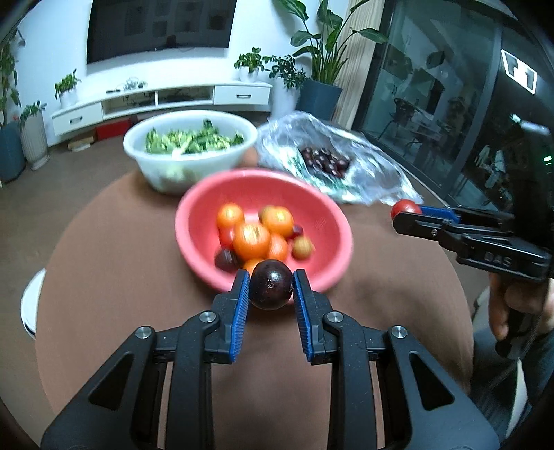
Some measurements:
- Suppose the planner mirrors the frame horizontally. Which side, left or right, holds the red tomato at pixel (404, 205)?
- left
- Sweeping a sheet leftward across the whole view, which ends up covered last: the orange at pixel (252, 239) or the red tomato at pixel (404, 205)?
- the orange
